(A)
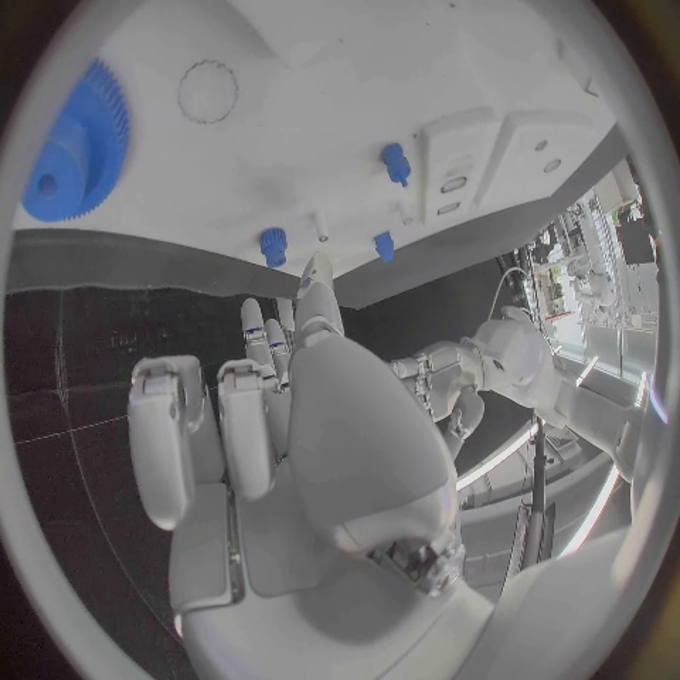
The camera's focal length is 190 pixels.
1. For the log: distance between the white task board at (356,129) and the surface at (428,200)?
Around 9.8 centimeters.
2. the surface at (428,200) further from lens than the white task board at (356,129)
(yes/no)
Yes.
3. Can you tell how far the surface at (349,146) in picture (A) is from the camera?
Around 8.8 centimeters.
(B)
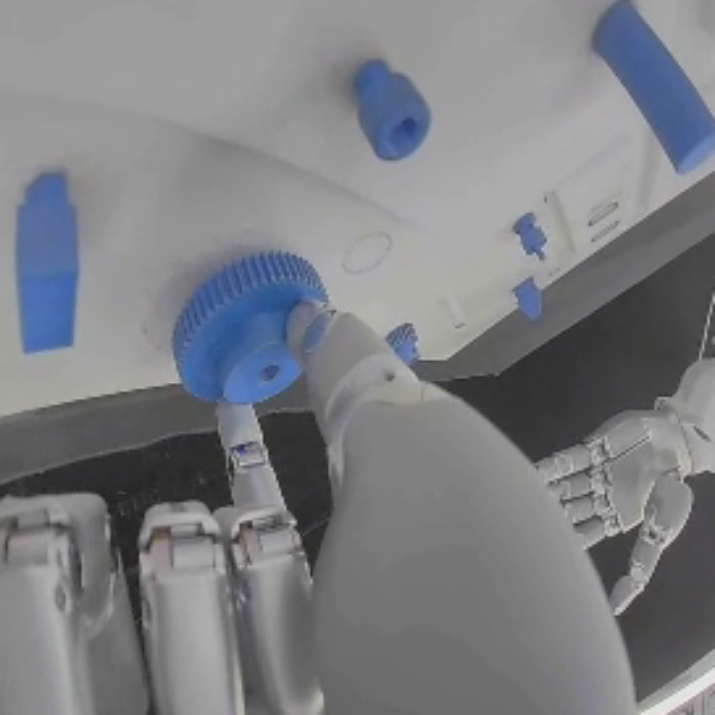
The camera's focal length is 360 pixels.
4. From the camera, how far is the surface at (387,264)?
Around 17.3 centimeters.
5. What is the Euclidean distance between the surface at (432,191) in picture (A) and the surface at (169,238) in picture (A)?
Around 20.4 centimeters.
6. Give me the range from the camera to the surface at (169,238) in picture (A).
Around 9.6 centimeters.
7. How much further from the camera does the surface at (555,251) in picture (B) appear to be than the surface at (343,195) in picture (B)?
Around 13.4 centimeters.
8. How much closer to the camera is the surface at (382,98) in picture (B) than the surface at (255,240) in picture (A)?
7.7 centimeters.
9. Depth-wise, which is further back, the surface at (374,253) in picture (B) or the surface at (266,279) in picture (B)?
The surface at (374,253) in picture (B).
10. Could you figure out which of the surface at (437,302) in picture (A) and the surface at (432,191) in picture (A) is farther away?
The surface at (437,302) in picture (A).
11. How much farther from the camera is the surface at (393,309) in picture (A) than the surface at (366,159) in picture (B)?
79.3 centimeters.
